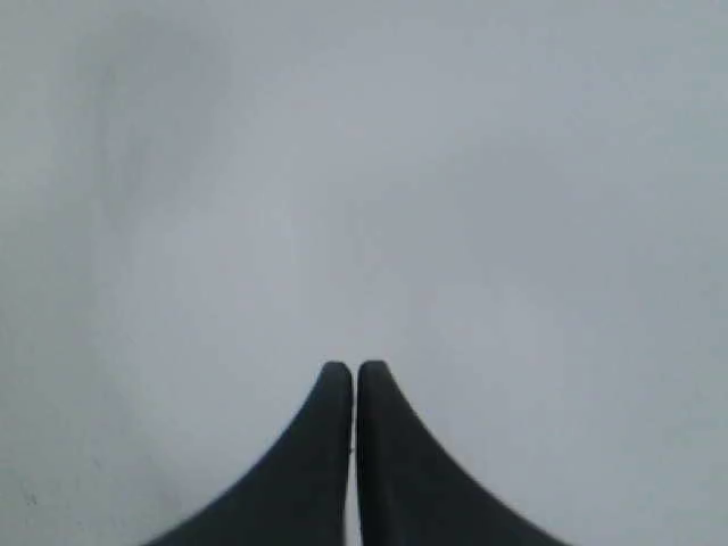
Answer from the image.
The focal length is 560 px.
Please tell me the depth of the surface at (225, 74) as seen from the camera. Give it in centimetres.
39.9 centimetres
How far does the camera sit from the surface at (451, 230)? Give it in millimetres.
363 millimetres
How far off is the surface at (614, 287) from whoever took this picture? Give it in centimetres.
34.8 centimetres
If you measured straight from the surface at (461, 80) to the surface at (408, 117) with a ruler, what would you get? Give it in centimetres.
4.4 centimetres
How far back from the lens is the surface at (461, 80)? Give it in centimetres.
38.1 centimetres
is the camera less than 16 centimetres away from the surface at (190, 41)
no
